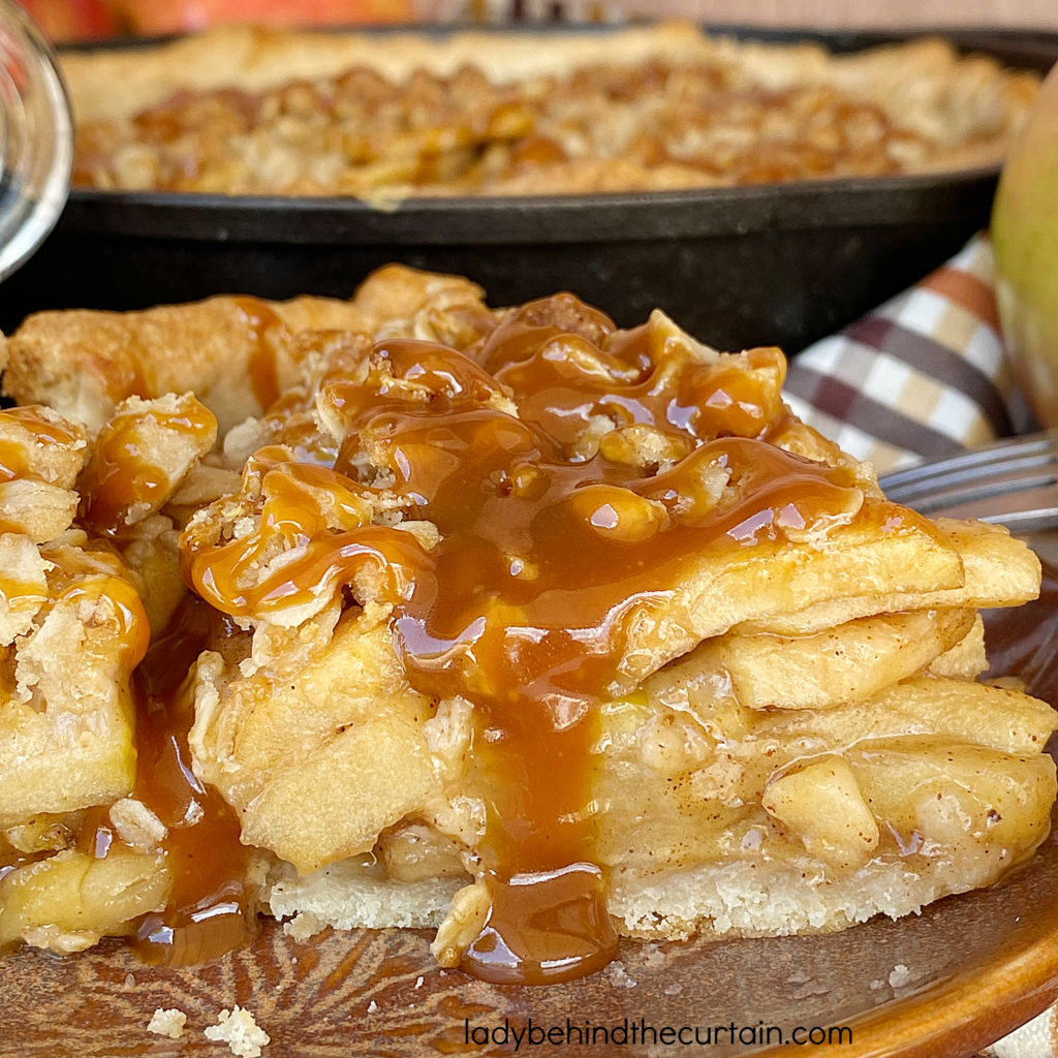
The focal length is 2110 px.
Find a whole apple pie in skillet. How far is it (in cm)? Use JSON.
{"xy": [523, 114], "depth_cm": 51.9}
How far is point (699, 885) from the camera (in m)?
0.28
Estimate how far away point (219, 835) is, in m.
0.28
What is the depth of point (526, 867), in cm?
27.0
